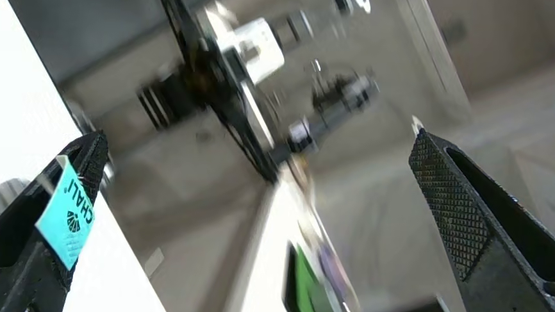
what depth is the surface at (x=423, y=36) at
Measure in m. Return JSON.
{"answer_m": 1.77}

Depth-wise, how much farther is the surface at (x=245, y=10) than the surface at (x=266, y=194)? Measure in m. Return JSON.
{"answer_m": 0.56}

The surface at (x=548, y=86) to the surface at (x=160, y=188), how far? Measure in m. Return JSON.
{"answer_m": 1.49}

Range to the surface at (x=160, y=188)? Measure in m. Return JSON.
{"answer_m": 1.60}

